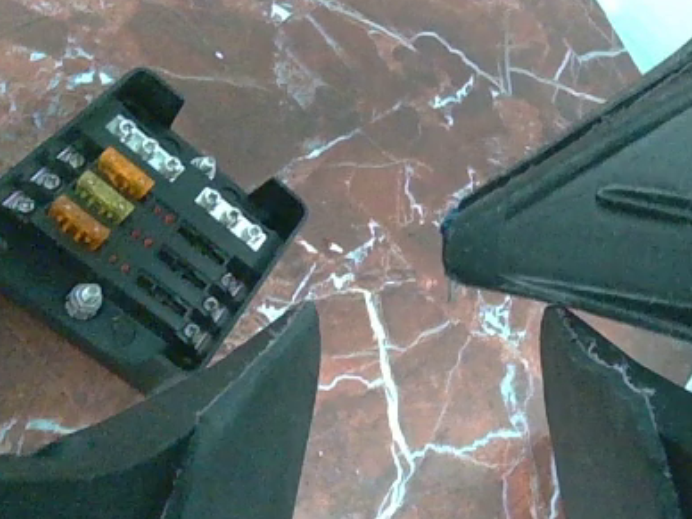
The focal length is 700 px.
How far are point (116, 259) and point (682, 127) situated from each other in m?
0.182

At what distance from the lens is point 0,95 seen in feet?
0.868

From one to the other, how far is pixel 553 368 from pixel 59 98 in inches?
8.67

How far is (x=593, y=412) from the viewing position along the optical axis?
10.3cm

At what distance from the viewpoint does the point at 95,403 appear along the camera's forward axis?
24.4cm

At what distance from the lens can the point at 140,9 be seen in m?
0.311

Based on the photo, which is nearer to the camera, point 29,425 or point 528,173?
point 528,173

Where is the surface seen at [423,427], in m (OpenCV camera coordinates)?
(0.035, 0.075, 0.313)

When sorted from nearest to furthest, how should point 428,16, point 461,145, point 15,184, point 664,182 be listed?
point 664,182 < point 15,184 < point 461,145 < point 428,16

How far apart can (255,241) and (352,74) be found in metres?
0.141

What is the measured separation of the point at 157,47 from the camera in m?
0.310

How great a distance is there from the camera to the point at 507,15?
482 mm

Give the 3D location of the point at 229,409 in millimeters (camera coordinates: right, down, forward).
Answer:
(-15, 20, 95)

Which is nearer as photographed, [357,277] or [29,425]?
[29,425]

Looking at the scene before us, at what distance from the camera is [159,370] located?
0.784 ft

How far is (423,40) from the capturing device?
41.6 cm

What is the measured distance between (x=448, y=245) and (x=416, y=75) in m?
0.279

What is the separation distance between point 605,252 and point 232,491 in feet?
0.267

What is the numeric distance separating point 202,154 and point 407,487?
0.165 metres

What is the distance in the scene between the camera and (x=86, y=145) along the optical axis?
0.818 ft

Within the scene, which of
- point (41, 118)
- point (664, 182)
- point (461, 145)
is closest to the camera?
point (664, 182)

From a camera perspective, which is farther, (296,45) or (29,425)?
(296,45)

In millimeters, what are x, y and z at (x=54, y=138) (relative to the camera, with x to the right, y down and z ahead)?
(-93, -39, 235)
